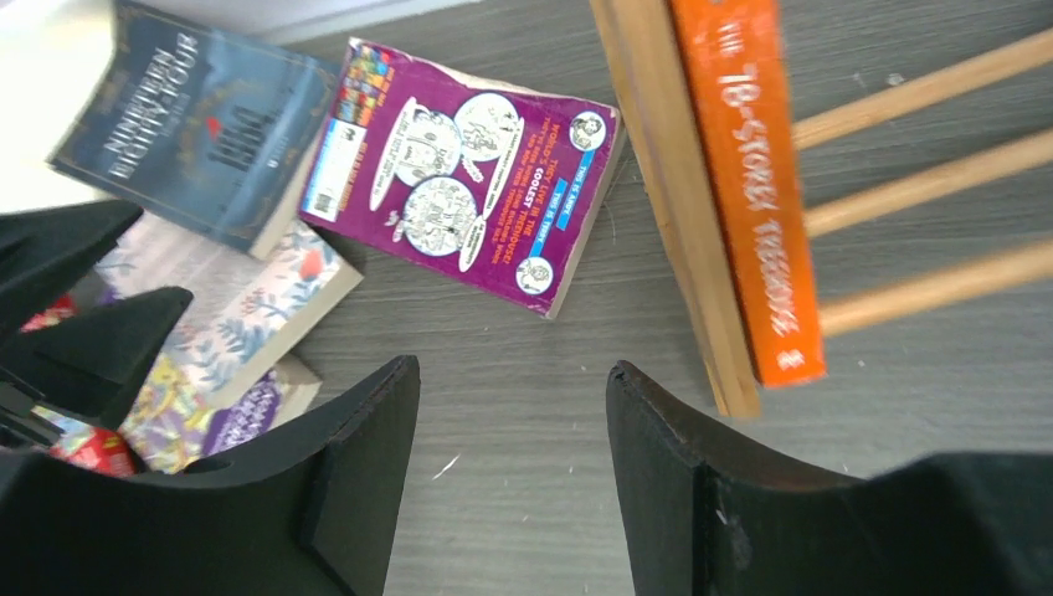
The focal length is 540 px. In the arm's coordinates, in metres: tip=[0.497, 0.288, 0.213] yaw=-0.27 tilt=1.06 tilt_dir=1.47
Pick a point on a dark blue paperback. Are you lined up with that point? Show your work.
Dark blue paperback: at (191, 139)
Where the gripper would land if it went straight down: (604, 382)
Gap right in the image ≈ -0.288 m
Gap up in the image ≈ 0.177 m
Image right, in the arm's axes = (cos(yaw), sin(yaw)) = (cos(-0.27), sin(-0.27)) = (0.964, -0.267)
Image up, in the arm's axes = (-sin(yaw), cos(yaw)) = (0.267, 0.964)
Move = gap right * image right + gap up * image up = -0.288 * (0.964, -0.267) + 0.177 * (0.267, 0.964) = (-0.230, 0.248) m
Target = tip + move = (0.497, 0.288) + (-0.230, 0.248) = (0.267, 0.536) m
Length of the move = sqrt((-0.230)^2 + 0.248^2) = 0.338 m
Lined up (within 0.02 m)? 0.338 >= 0.02, so no
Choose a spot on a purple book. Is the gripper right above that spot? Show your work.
Purple book: at (466, 164)
Where the gripper would land if it went straight down: (604, 382)
Gap right in the image ≈ -0.078 m
Gap up in the image ≈ 0.136 m
Image right, in the arm's axes = (cos(yaw), sin(yaw)) = (cos(-0.27), sin(-0.27)) = (0.964, -0.267)
Image up, in the arm's axes = (-sin(yaw), cos(yaw)) = (0.267, 0.964)
Move = gap right * image right + gap up * image up = -0.078 * (0.964, -0.267) + 0.136 * (0.267, 0.964) = (-0.039, 0.152) m
Target = tip + move = (0.497, 0.288) + (-0.039, 0.152) = (0.458, 0.440) m
Length of the move = sqrt((-0.039)^2 + 0.152^2) = 0.157 m
Lined up (within 0.02 m)? 0.157 >= 0.02, so no
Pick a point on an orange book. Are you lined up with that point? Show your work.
Orange book: at (725, 30)
Where the gripper would land if it went straight down: (604, 382)
Gap right in the image ≈ 0.060 m
Gap up in the image ≈ 0.079 m
Image right, in the arm's axes = (cos(yaw), sin(yaw)) = (cos(-0.27), sin(-0.27)) = (0.964, -0.267)
Image up, in the arm's axes = (-sin(yaw), cos(yaw)) = (0.267, 0.964)
Move = gap right * image right + gap up * image up = 0.060 * (0.964, -0.267) + 0.079 * (0.267, 0.964) = (0.079, 0.060) m
Target = tip + move = (0.497, 0.288) + (0.079, 0.060) = (0.576, 0.348) m
Length of the move = sqrt(0.079^2 + 0.060^2) = 0.099 m
Lined up (within 0.02 m)? 0.099 >= 0.02, so no
